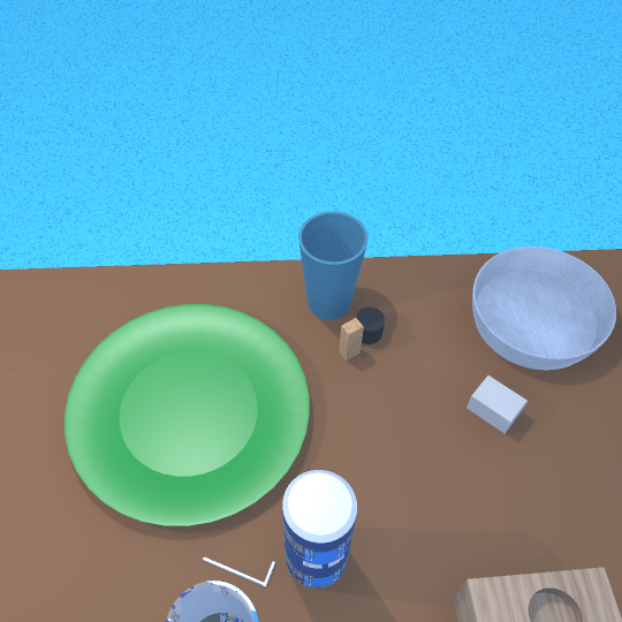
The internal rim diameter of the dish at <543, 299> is 5.3 inches.
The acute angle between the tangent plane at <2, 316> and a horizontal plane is 0°.
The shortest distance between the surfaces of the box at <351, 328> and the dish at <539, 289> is 4.6 inches.
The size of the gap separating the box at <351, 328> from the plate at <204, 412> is 1.8 inches.
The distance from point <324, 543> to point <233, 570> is 5.8 inches.
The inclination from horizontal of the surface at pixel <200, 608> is 88°.
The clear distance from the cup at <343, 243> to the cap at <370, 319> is 0.6 inches.
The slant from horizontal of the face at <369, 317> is 0°.
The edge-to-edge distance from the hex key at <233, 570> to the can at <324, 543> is 0.4 inches.
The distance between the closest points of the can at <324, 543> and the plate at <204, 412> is 1.6 inches.
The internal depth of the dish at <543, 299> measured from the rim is 1.2 inches.
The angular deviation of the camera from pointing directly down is 34°.
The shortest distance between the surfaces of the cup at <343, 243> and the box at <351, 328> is 1.2 inches.
